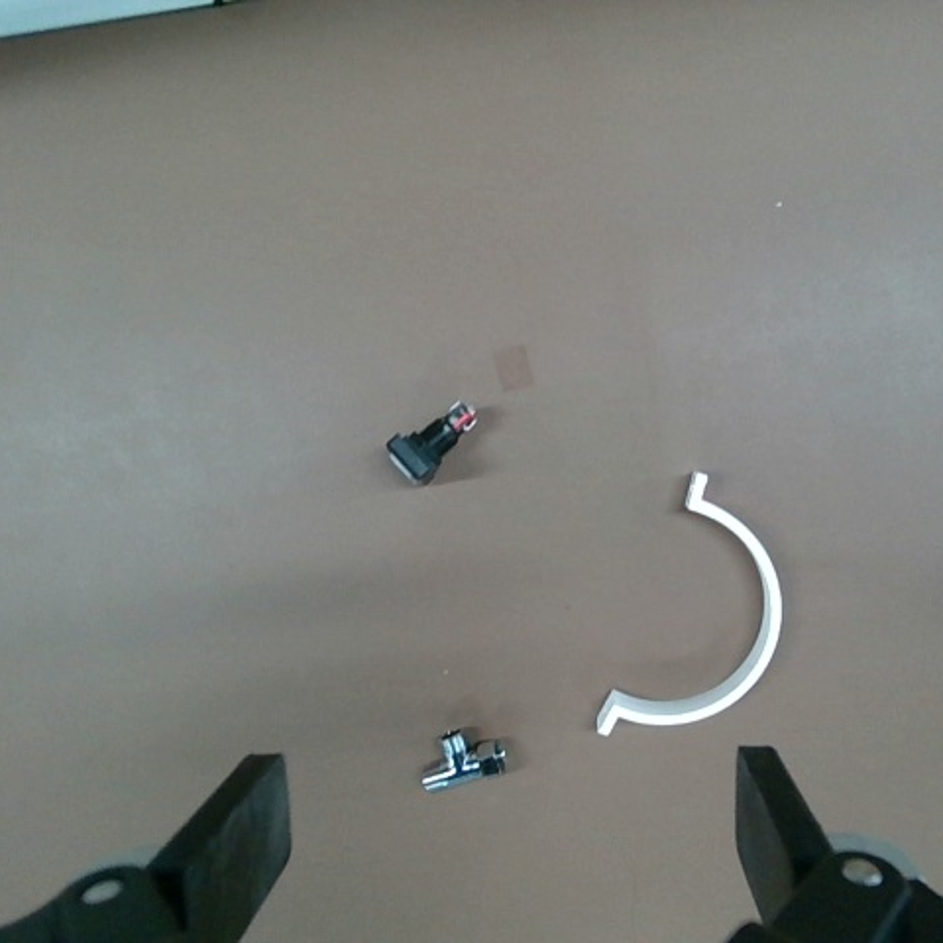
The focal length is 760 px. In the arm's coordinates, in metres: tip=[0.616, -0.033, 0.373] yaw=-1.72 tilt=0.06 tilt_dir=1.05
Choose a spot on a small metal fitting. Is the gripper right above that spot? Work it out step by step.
Small metal fitting: pixel (466, 759)
Going straight down, the gripper lands at: (578, 531)
Error right in the picture ≈ -0.082 m
Error up in the picture ≈ -0.160 m
Picture right, in the arm's axes = (cos(yaw), sin(yaw)) = (cos(-1.72), sin(-1.72)) = (-0.149, -0.989)
Picture up, in the arm's axes = (-sin(yaw), cos(yaw)) = (0.989, -0.149)
Move = error right · picture right + error up · picture up = -0.082 · (-0.149, -0.989) + (-0.160) · (0.989, -0.149) = (-0.146, 0.105) m
Goal = tip + move = (0.616, -0.033) + (-0.146, 0.105) = (0.470, 0.072) m
Distance to move = √((-0.146)² + 0.105²) = 0.180 m
Lined up (within 0.02 m)? 0.180 ≥ 0.02, so no
